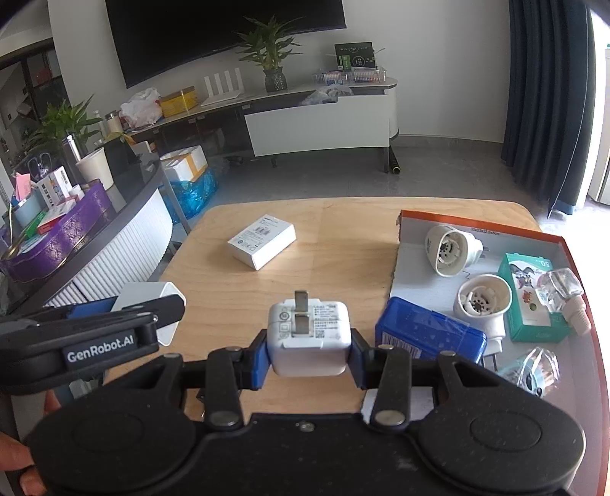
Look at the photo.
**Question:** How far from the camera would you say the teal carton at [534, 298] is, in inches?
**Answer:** Approximately 8.5 inches.

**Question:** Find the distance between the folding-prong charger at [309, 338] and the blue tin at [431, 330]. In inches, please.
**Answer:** Approximately 4.8 inches.

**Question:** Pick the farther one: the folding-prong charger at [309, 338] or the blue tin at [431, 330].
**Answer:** The blue tin.

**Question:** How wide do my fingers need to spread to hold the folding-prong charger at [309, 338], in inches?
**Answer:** Approximately 1.4 inches.

